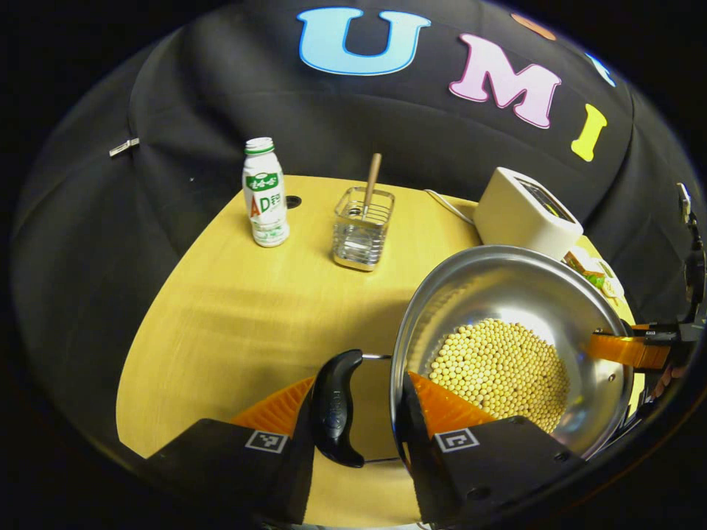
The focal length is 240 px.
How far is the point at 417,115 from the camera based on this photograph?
19.34 inches

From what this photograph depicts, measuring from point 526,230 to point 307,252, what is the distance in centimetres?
36.3

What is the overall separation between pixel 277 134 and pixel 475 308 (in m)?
0.644

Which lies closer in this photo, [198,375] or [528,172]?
[198,375]

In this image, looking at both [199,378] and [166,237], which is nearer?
[199,378]

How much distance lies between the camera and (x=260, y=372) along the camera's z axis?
0.751ft

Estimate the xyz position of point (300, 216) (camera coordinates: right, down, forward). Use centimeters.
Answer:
(-10.4, -10.8, 45.4)

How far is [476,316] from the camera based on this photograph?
0.199 m

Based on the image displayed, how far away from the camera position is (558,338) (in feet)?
0.571

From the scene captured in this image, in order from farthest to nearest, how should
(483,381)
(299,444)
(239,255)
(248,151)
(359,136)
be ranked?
(359,136) → (239,255) → (248,151) → (483,381) → (299,444)

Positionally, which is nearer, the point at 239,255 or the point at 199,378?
the point at 199,378

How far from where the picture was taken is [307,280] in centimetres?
33.7

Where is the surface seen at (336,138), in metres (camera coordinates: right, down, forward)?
(-0.049, -0.388, 0.557)

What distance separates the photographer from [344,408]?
9.1 centimetres

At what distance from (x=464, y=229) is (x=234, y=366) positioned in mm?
508

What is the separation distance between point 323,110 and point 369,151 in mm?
187

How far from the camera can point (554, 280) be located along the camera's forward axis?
17.7 centimetres

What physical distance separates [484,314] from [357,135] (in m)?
0.581

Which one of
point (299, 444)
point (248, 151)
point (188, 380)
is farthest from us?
point (248, 151)

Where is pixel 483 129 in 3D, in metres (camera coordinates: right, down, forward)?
(0.357, -0.439, 0.488)

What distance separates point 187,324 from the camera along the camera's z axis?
9.98 inches

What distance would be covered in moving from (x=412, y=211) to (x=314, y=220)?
0.215 meters

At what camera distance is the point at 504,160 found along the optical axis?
553 millimetres
